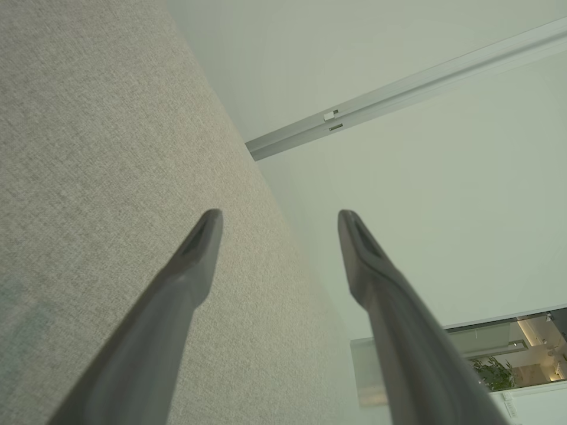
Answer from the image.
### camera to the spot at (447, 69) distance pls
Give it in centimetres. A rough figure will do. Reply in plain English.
The camera is 63cm from the spot at (447, 69).

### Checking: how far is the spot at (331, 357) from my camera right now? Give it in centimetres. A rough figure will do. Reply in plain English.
53cm.

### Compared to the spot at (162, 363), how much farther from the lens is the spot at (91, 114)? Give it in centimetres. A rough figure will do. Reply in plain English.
That's about 12cm.

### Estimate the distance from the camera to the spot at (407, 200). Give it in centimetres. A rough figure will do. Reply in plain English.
Roughly 86cm from the viewpoint.

